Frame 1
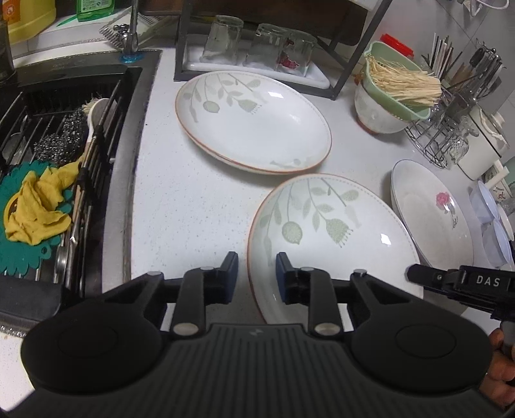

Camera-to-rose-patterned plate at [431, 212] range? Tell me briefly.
Close to 31.8 centimetres.
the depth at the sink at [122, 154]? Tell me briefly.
Close to 21.7 centimetres.
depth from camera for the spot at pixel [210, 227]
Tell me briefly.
I'd say 20.5 centimetres.
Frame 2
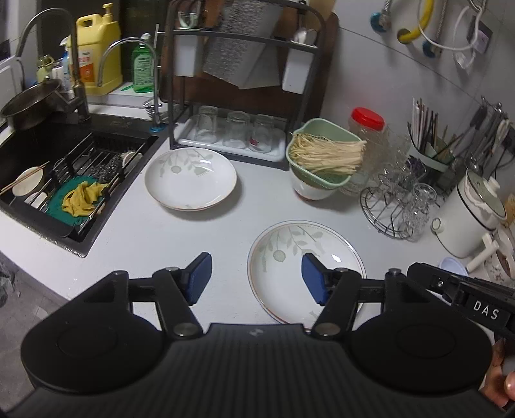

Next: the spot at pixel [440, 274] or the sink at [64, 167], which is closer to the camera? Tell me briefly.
The spot at pixel [440, 274] sits closer.
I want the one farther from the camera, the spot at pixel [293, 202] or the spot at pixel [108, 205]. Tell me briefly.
The spot at pixel [293, 202] lies farther out.
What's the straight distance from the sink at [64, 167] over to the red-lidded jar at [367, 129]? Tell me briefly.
Close to 81.3 centimetres.
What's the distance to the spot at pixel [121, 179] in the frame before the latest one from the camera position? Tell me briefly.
Around 20.3 centimetres.
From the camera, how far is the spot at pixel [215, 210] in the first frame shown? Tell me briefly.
21.7 centimetres.
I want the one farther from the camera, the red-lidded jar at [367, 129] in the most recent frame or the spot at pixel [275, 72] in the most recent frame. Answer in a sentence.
The farther one is the red-lidded jar at [367, 129] in the most recent frame.
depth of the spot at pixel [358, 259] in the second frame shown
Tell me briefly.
Roughly 39.1 centimetres from the viewpoint.
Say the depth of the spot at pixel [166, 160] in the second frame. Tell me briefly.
It's about 49.8 centimetres away.
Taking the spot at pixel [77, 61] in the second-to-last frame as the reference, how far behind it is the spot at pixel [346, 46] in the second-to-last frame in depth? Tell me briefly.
The gap is 18.7 centimetres.
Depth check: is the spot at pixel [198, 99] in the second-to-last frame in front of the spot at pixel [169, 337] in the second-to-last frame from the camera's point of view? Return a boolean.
False
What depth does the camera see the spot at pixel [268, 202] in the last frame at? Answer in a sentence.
The camera is 49.9 centimetres from the spot at pixel [268, 202] in the last frame.
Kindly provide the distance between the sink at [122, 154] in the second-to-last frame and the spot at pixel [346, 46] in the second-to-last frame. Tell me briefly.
Best guess: 54.9 centimetres.
